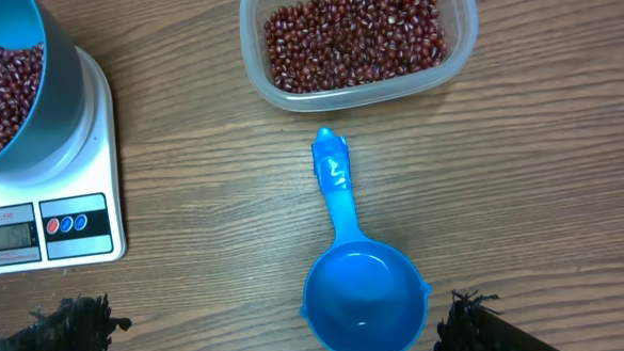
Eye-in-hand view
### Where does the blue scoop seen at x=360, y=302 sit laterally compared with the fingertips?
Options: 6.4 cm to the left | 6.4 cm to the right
6.4 cm to the right

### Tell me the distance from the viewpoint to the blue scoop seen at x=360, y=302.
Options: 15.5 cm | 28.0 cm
28.0 cm

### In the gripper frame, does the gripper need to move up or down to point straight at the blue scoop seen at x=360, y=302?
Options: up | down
down

